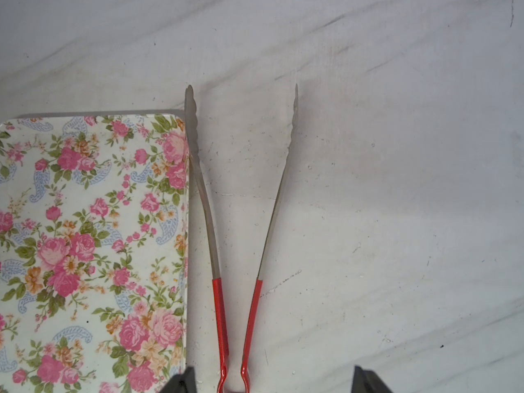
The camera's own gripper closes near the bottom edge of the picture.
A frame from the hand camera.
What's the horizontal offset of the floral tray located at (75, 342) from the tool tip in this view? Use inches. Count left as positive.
7.8

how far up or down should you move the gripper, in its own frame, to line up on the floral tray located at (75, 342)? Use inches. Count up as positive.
-5.1

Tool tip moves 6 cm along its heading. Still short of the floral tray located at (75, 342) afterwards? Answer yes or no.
Yes

